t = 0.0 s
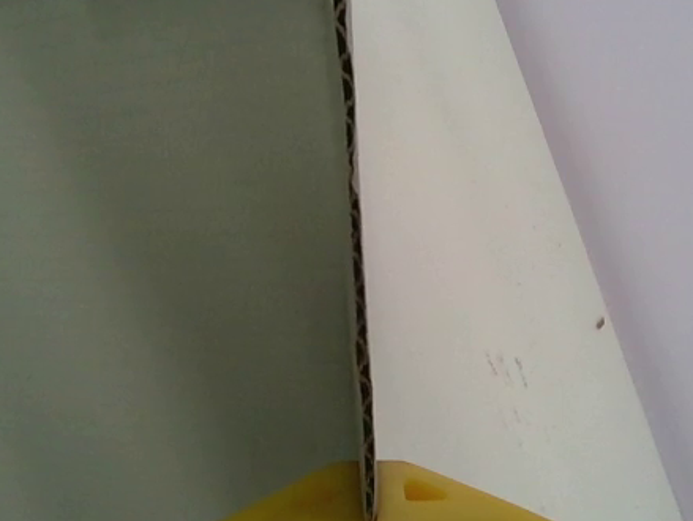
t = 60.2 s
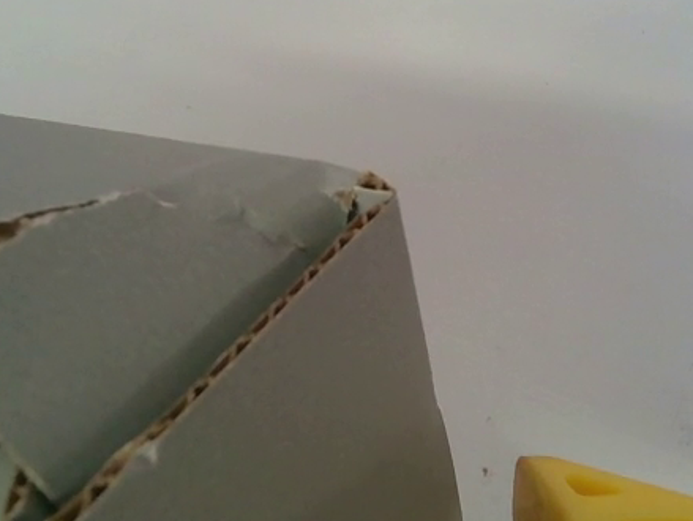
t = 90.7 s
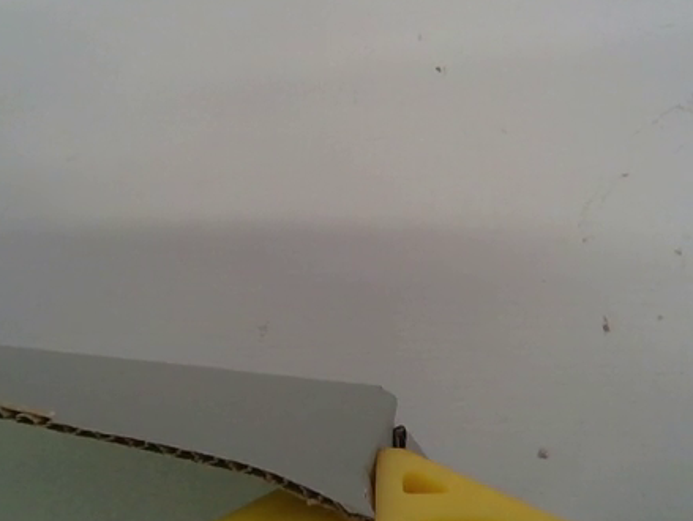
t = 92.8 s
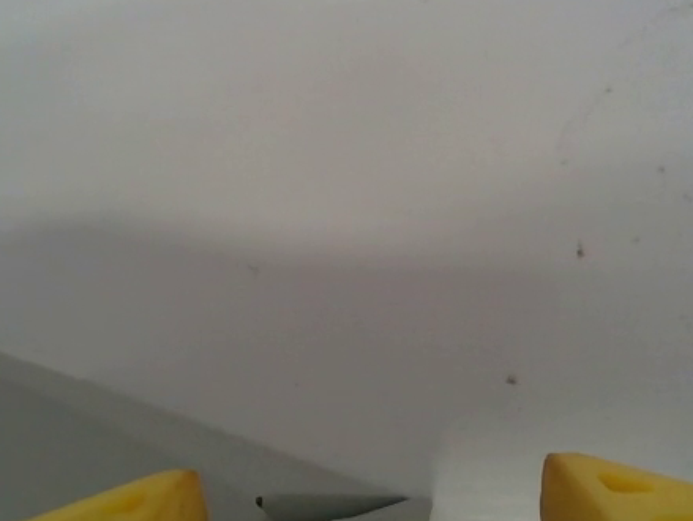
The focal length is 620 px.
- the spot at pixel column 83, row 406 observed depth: 0.250 m.
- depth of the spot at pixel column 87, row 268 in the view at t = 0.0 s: 0.179 m.
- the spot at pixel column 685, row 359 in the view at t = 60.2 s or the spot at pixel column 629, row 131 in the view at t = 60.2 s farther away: The spot at pixel column 629, row 131 in the view at t = 60.2 s.
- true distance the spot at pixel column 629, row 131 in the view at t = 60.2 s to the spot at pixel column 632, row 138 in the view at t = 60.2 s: 0.004 m.
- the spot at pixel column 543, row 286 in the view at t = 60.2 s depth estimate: 0.268 m.
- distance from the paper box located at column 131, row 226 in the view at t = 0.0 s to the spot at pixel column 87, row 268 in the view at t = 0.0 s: 0.018 m.
